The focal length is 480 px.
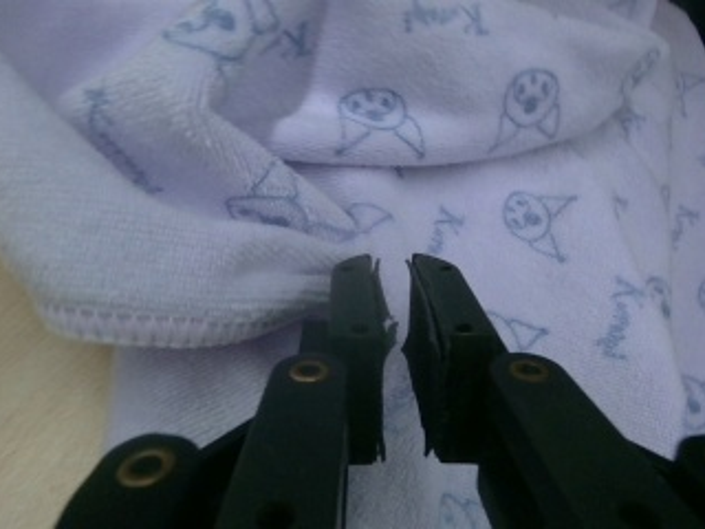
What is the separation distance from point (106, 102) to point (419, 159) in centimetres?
8.6

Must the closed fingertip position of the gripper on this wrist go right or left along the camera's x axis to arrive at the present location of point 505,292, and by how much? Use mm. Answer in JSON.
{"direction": "right", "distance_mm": 36}

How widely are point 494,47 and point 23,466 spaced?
173 millimetres

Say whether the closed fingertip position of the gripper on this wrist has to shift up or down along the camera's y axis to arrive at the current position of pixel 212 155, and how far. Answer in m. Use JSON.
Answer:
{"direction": "up", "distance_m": 0.029}

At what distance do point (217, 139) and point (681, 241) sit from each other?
6.62 inches

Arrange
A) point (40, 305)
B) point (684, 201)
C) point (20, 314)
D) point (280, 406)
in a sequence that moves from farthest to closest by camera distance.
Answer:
1. point (684, 201)
2. point (20, 314)
3. point (40, 305)
4. point (280, 406)

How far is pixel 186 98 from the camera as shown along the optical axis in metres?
0.11

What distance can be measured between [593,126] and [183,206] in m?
0.14

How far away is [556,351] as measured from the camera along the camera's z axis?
0.429ft

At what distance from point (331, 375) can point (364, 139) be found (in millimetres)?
91

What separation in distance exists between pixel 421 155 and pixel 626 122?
9.6cm

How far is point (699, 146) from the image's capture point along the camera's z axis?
197 millimetres

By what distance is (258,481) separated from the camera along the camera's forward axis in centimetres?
5.2

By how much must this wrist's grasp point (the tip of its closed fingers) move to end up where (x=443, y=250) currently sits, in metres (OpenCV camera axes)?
(0.019, -0.006, 0.031)

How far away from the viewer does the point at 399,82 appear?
15.0cm

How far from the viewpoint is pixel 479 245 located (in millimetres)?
146

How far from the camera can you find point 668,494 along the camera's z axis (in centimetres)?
4.9

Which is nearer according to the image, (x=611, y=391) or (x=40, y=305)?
(x=40, y=305)

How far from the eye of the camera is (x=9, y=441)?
10.8 cm

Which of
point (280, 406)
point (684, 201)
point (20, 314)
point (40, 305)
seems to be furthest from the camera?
point (684, 201)

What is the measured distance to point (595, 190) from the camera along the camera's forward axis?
16.3cm

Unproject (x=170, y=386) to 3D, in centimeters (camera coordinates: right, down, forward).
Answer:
(-3.7, 2.5, 9.6)

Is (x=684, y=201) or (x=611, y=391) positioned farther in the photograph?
(x=684, y=201)

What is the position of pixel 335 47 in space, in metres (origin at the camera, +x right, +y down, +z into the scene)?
(-0.005, -0.066, 0.146)

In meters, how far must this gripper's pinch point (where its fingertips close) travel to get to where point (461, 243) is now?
0.04

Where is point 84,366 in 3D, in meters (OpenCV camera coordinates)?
(-0.068, 0.026, 0.119)

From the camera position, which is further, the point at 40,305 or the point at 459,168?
the point at 459,168
